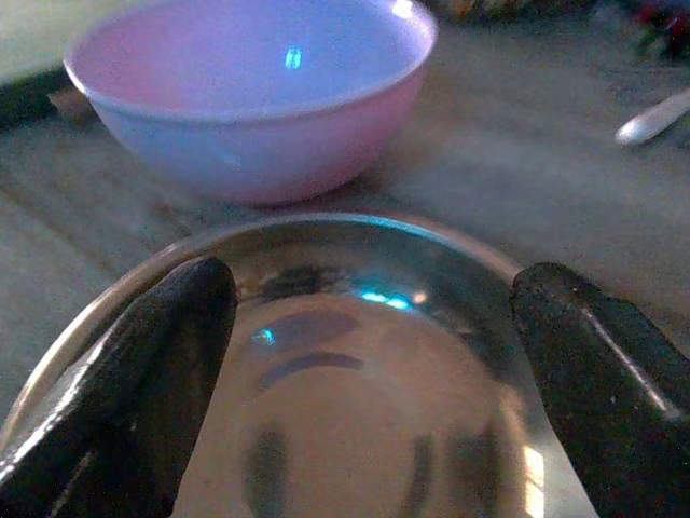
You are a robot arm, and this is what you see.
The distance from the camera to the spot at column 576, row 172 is 22 centimetres.
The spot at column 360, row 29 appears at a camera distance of 22 centimetres.
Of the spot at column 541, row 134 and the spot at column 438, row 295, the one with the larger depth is the spot at column 541, row 134.
